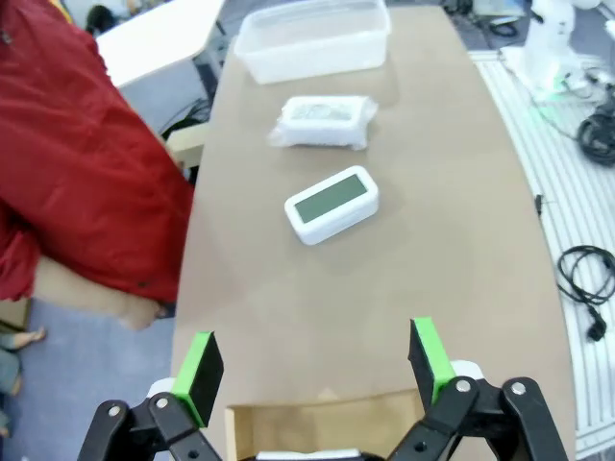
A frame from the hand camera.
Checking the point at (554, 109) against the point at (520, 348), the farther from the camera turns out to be the point at (554, 109).
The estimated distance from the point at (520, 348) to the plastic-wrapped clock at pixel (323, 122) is 47.3 cm.
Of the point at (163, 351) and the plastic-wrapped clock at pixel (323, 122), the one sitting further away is the point at (163, 351).
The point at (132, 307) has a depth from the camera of 66.6 cm.
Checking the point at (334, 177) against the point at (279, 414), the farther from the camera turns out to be the point at (334, 177).
